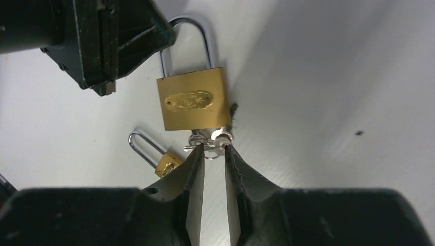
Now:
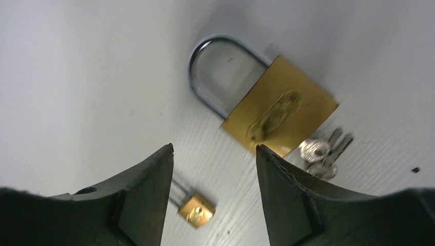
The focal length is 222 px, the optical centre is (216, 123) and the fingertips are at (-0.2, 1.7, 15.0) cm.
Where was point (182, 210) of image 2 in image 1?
[158, 168]
